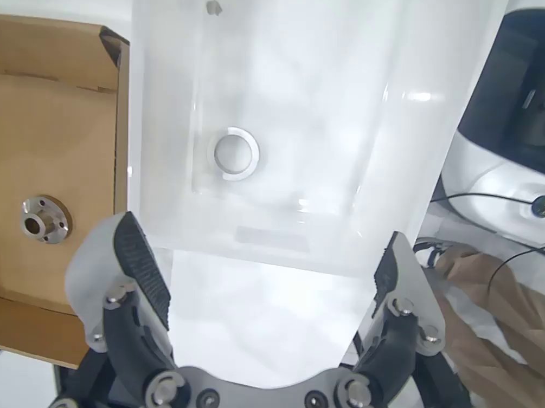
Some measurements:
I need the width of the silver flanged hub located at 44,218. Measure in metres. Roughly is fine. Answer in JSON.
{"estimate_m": 0.06}
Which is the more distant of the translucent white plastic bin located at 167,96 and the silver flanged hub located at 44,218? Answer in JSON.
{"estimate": "silver flanged hub"}
